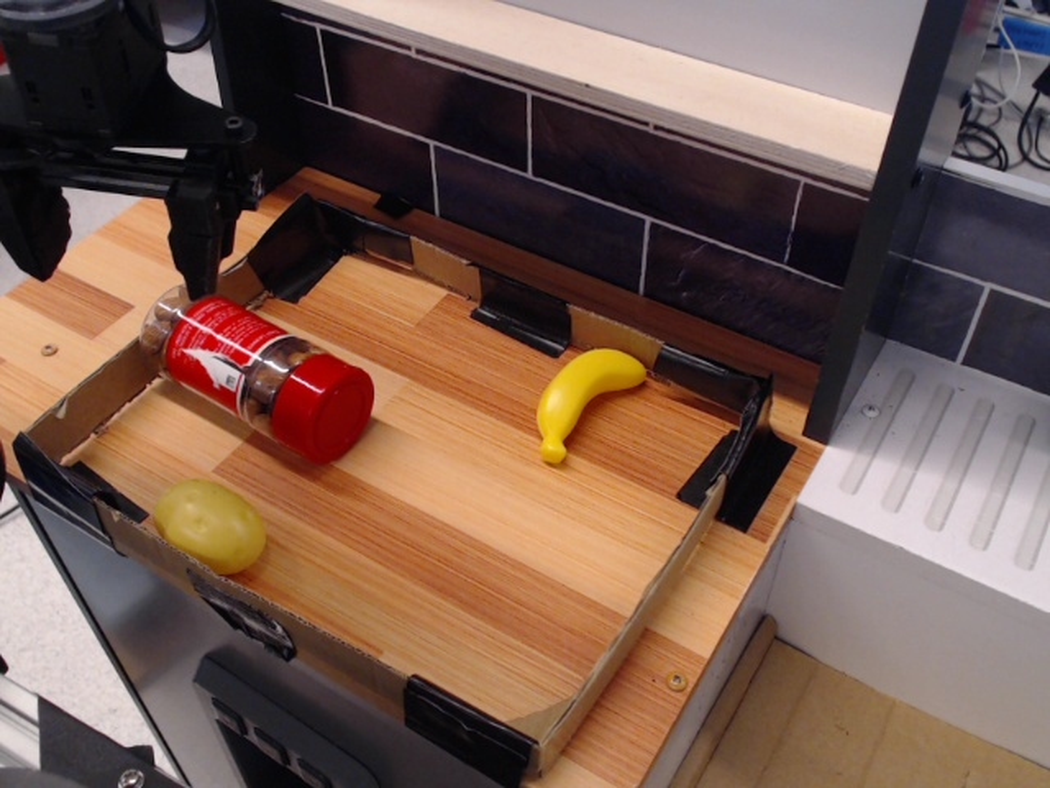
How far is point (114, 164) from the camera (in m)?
0.315
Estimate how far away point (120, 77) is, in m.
0.289
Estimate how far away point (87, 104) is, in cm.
28.5
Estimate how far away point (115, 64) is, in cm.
28.5
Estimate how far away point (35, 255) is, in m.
0.335
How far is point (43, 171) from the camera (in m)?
0.316
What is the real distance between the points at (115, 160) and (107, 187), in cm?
0.9
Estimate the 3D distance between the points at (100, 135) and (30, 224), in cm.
5.6
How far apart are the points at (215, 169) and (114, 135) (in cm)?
3.0
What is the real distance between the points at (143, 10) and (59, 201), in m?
0.083
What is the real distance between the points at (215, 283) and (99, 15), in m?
0.100
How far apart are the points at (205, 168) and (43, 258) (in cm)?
7.8
